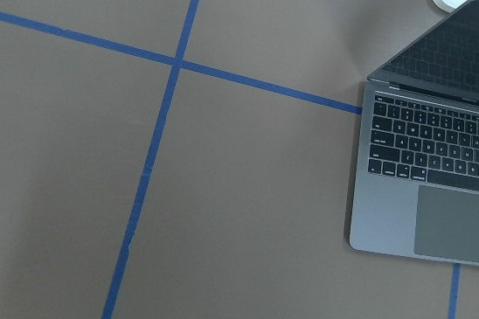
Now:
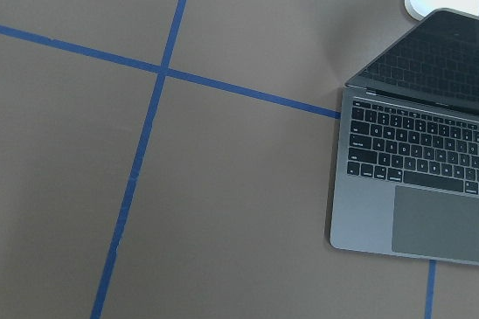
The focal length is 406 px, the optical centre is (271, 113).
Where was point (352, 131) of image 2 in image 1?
[374, 127]
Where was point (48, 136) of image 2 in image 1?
[60, 130]
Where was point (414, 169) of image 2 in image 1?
[439, 167]
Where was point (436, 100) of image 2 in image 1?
[463, 96]
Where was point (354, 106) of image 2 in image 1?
[376, 101]
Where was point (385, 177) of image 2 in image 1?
[408, 176]
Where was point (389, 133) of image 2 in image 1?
[413, 129]
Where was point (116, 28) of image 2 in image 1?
[130, 18]
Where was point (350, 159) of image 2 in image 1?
[371, 156]
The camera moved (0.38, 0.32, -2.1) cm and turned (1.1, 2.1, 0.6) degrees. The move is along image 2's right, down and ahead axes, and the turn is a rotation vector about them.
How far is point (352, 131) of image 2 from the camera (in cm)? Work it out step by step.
Same point in image 1: (374, 127)
Lens distortion: small
Corrected for the turn = (374, 127) rotated by (-1.1, -2.1, -0.6) degrees = (359, 134)
Parallax in x = 359 − 352 = 7 px, too small to triangulate
Depth ≈ 54.8 cm
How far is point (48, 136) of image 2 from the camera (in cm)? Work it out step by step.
Same point in image 1: (60, 130)
Lens distortion: small
Corrected for the turn = (60, 130) rotated by (-1.1, -2.1, -0.6) degrees = (41, 141)
Parallax in x = 41 − 48 = -7 px, too small to triangulate
Depth ≈ 46.5 cm
